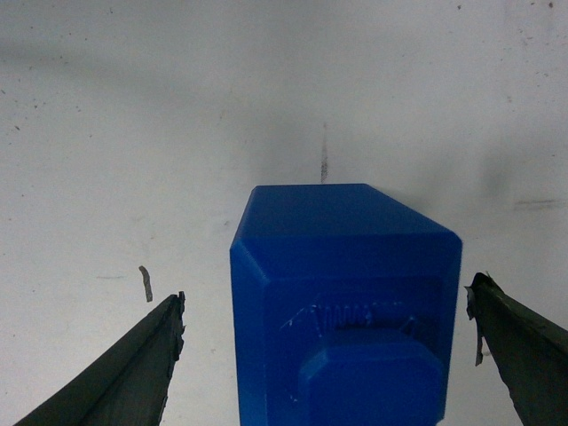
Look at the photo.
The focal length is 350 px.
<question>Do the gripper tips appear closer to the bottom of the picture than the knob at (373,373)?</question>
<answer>No.</answer>
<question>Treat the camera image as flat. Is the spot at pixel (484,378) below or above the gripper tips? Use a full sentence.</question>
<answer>In the camera image, the spot at pixel (484,378) is below the gripper tips.</answer>
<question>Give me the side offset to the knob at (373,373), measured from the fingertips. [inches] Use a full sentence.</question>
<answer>Relative to the jaws, the side-to-side position of the knob at (373,373) is 0.3 inches to the right.</answer>
